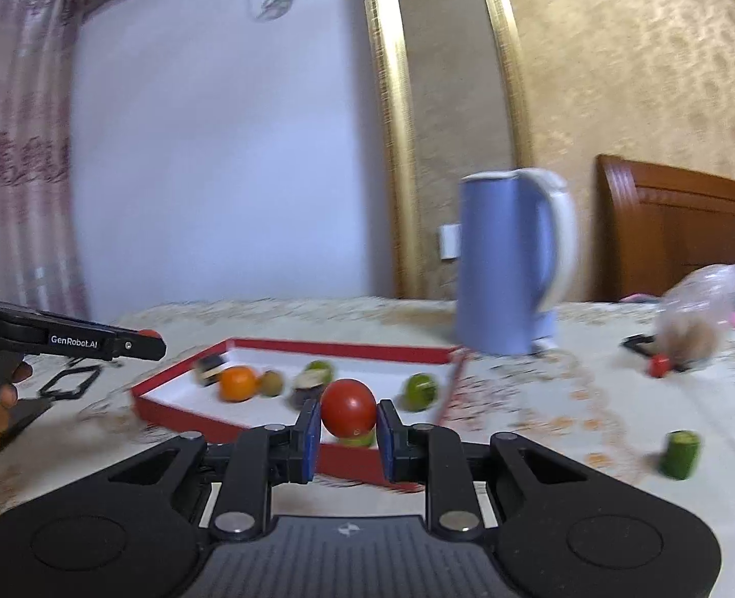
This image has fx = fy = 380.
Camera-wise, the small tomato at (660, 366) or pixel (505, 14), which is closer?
small tomato at (660, 366)
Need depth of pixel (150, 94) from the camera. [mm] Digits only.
1066
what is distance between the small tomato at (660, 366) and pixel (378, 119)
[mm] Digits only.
973
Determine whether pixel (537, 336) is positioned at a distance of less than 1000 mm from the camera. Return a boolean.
true
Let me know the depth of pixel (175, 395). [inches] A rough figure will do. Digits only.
16
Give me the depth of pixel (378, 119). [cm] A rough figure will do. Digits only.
104
